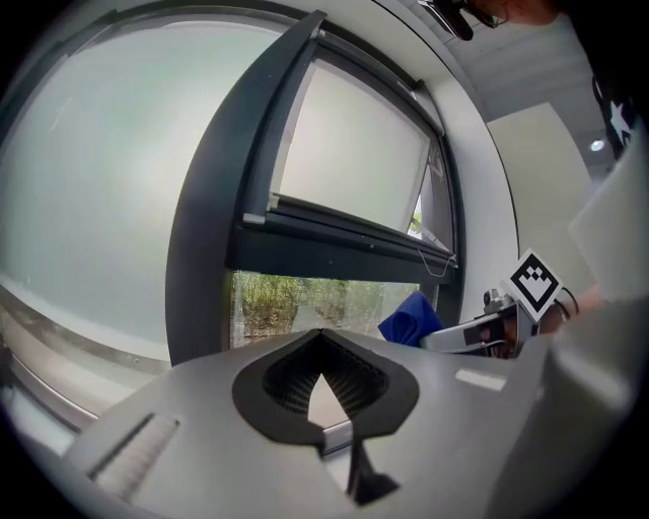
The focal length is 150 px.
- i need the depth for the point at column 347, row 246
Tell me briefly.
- The depth of the point at column 347, row 246 is 308 millimeters.
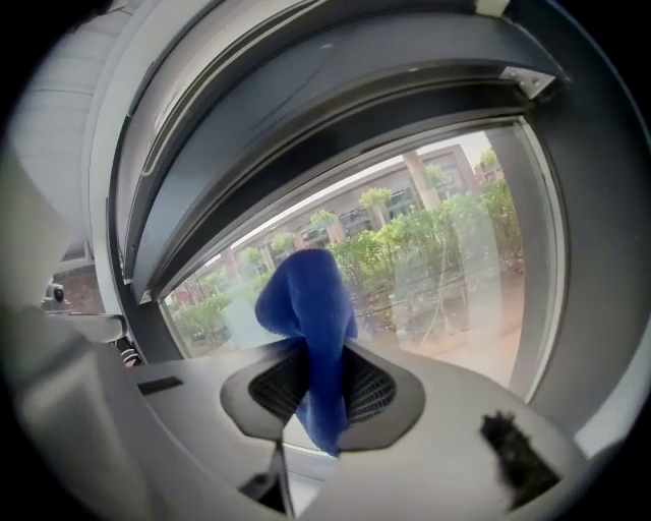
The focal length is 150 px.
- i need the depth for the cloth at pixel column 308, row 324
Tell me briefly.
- The depth of the cloth at pixel column 308, row 324 is 92 millimeters.
